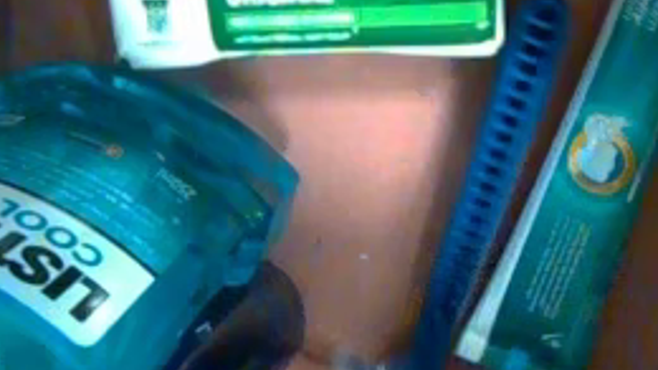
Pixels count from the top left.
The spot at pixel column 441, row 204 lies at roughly 21.4 cm from the camera.
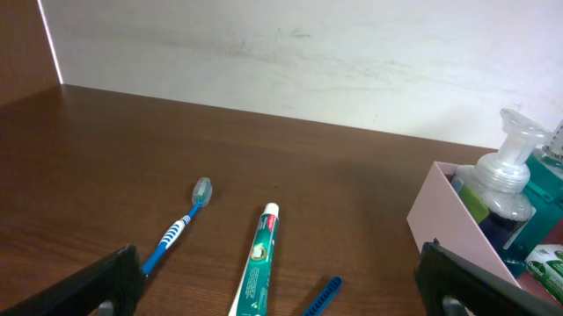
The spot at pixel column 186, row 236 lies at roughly 31.1 cm from the camera.
